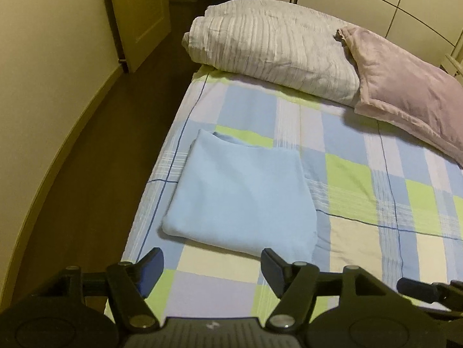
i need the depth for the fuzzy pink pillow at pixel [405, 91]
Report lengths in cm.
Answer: 49.5
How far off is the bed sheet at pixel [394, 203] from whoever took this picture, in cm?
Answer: 50.0
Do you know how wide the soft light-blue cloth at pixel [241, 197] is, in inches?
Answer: 11.3
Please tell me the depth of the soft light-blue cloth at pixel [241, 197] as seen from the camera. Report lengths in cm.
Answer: 46.3
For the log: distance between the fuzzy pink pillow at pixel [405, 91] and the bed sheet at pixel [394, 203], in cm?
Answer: 35.3
